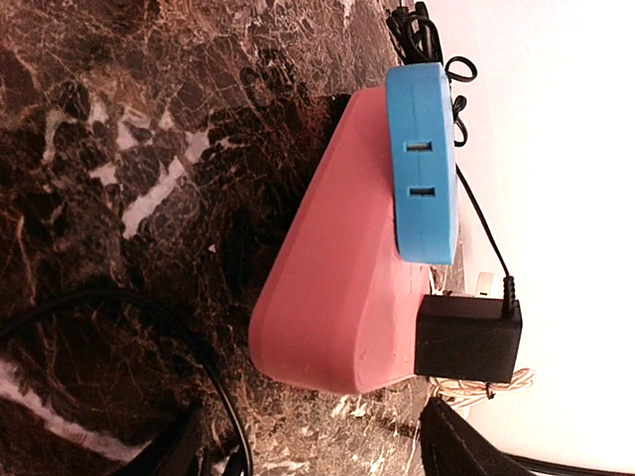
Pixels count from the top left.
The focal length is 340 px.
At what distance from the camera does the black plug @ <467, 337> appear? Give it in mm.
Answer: 134 millimetres or so.
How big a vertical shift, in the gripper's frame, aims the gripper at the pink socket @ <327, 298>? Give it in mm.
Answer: Offset is 41 millimetres up.
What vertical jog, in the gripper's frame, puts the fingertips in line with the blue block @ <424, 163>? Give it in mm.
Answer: Target offset 70 millimetres up.
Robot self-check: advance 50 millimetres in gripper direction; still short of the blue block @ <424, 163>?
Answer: Nope
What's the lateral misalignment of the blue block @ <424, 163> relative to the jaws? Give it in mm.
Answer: Approximately 29 millimetres right.
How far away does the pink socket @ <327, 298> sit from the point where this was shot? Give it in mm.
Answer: Around 81 millimetres.
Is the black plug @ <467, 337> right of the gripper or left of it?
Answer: Right!
